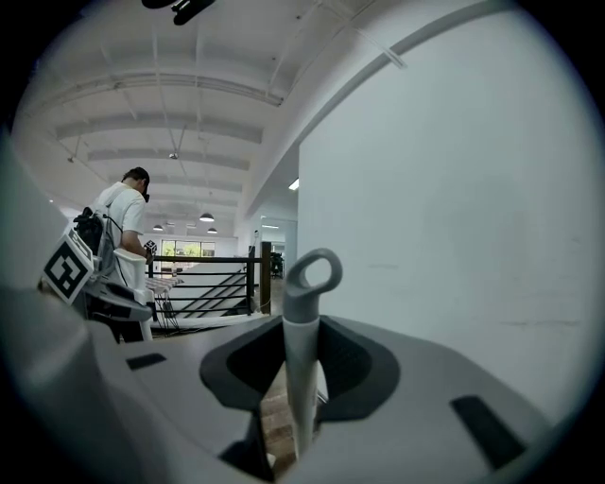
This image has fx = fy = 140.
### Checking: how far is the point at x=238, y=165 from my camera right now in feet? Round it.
11 ft

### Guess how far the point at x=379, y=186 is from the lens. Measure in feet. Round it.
2 ft

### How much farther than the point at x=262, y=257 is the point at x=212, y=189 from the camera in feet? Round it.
7 ft

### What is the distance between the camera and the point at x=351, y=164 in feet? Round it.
2 ft

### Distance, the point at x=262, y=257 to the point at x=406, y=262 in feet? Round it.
6 ft

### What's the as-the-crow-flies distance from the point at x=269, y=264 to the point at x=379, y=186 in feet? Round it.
6 ft

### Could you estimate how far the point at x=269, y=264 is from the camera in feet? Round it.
7 ft

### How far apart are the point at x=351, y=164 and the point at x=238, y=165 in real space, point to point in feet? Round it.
13 ft

